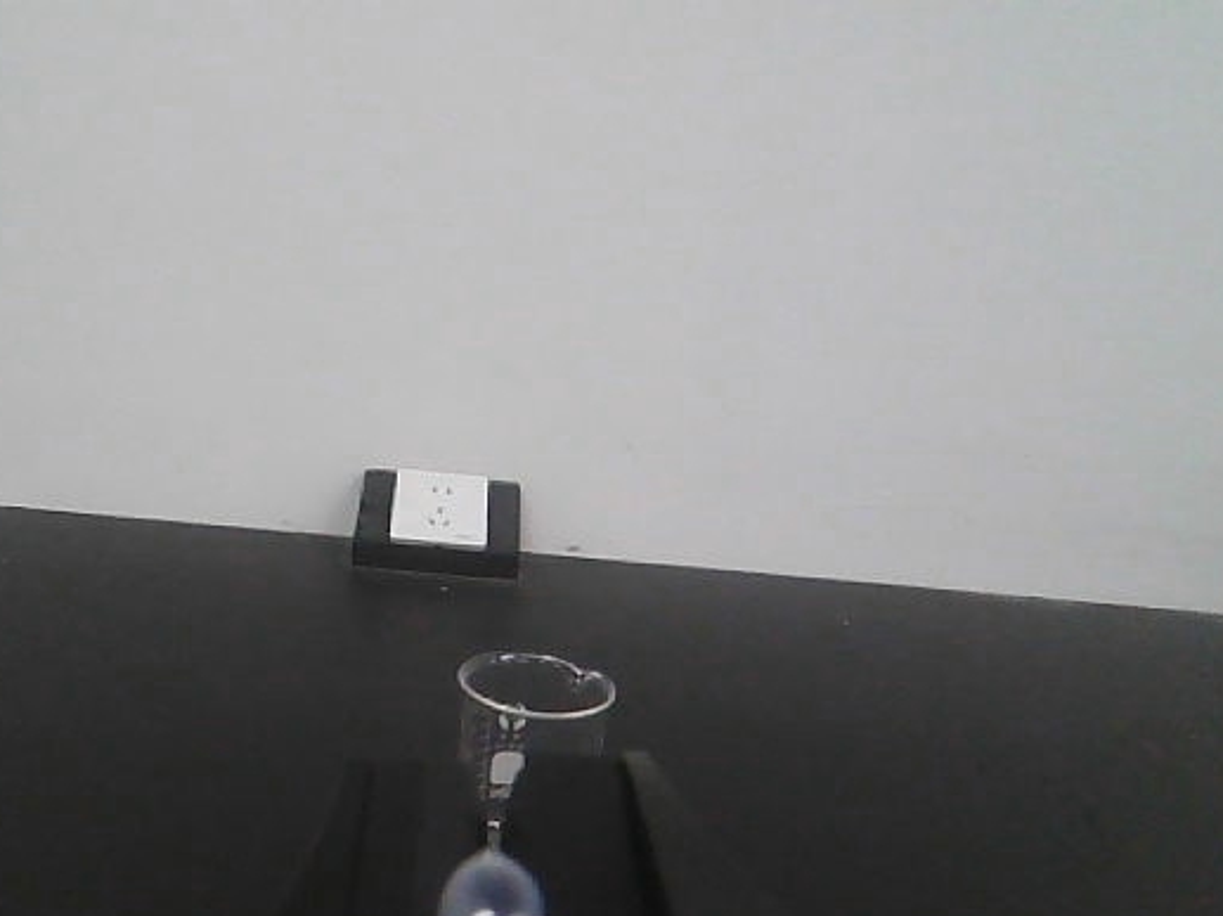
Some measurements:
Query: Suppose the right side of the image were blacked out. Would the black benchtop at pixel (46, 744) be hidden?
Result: no
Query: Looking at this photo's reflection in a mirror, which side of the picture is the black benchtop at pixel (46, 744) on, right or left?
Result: right
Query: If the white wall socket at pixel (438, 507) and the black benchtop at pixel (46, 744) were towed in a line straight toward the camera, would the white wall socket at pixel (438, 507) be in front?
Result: no
